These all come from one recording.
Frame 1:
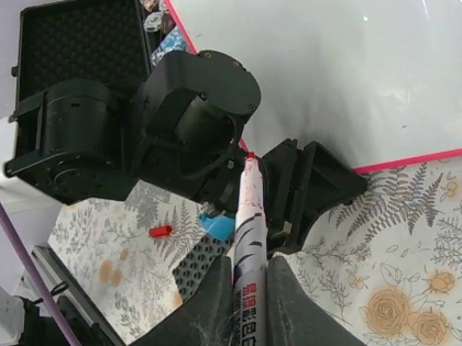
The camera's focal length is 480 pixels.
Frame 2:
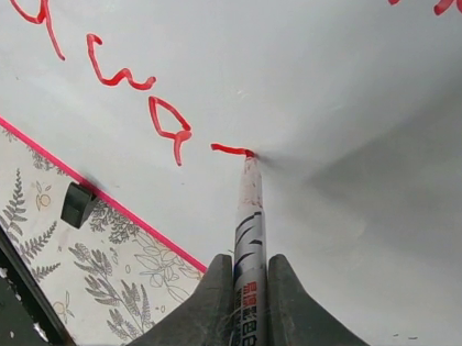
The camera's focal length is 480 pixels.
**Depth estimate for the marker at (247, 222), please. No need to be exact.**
About 0.15 m from the camera.

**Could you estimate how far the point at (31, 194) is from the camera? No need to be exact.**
It's 0.32 m away.

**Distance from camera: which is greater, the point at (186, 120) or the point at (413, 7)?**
The point at (186, 120) is further.

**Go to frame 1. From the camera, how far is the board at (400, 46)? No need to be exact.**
The board at (400, 46) sits about 0.37 m away.

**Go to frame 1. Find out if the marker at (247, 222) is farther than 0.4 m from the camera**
no

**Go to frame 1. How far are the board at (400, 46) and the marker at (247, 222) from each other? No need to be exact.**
I'd say 0.28 m.

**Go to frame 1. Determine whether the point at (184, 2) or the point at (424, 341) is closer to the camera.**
Closer: the point at (424, 341)

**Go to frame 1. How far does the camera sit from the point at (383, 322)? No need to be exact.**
It's about 0.41 m away.

